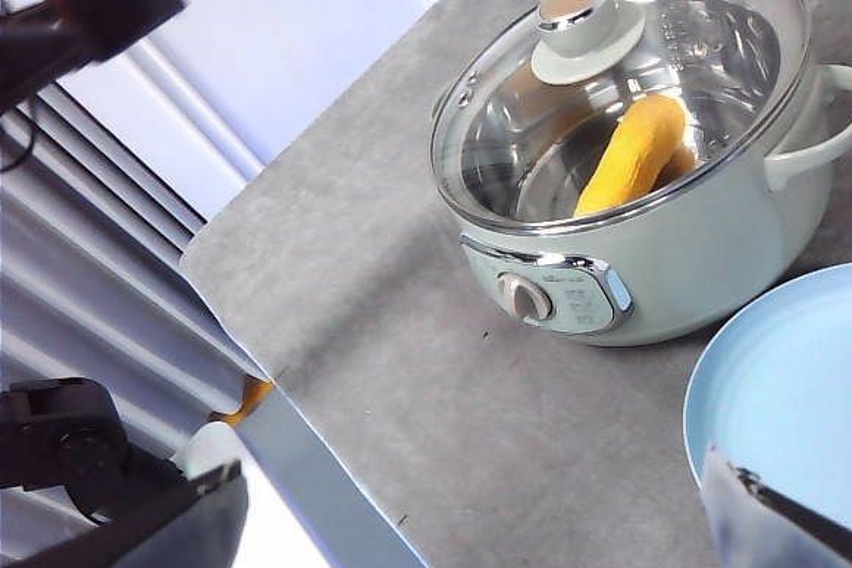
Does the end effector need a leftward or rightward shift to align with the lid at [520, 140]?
Confirmed: right.
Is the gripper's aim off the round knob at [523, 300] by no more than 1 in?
No
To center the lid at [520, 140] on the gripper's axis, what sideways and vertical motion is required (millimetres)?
In the tool frame, pointing the fingers straight at the lid at [520, 140] calls for a shift of 30 mm to the right and 40 mm up.
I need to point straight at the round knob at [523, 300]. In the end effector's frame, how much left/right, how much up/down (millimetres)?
You'd move 27 mm to the right and 47 mm down.
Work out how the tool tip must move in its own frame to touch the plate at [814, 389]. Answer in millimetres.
Using the gripper's own axes, the move from the fingertips to the plate at [814, 389] is 192 mm to the right, 87 mm down and 232 mm forward.
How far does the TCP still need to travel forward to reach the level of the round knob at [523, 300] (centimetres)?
27.8 cm forward.
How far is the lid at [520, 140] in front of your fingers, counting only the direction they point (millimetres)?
About 400 mm.
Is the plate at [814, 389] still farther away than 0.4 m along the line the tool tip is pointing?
No
